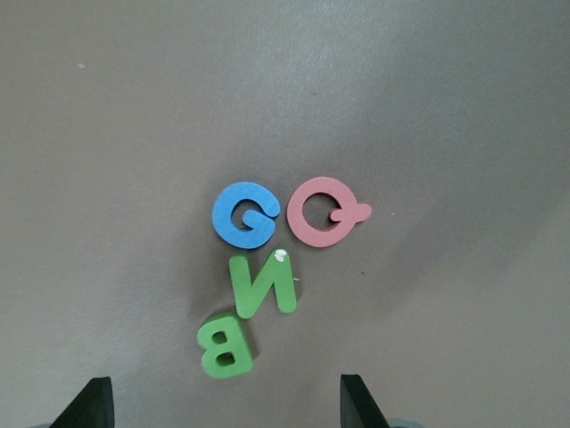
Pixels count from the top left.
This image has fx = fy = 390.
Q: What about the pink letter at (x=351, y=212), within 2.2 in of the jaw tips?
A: No.
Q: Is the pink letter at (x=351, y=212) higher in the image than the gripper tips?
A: Yes.
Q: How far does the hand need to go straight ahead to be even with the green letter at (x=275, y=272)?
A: 2.8 cm.
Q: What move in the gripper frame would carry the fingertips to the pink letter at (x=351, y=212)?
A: 5.7 cm to the right, then 7.1 cm up, then 2.4 cm forward.
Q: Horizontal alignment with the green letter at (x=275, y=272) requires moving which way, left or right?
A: Right.
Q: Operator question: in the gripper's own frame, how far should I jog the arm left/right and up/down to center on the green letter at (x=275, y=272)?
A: 2.2 cm to the right, then 4.2 cm up.
